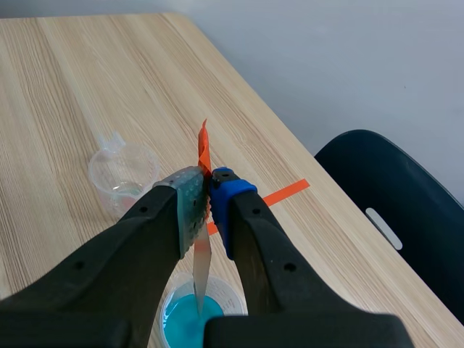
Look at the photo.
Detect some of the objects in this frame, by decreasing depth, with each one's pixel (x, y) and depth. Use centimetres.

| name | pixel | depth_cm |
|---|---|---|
| black chair | [376, 174] | 61.2 |
| orange tape strip | [283, 193] | 55.1 |
| clear plastic cup | [121, 172] | 48.6 |
| cup with blue liquid | [180, 322] | 36.3 |
| clear plastic cup | [230, 304] | 34.4 |

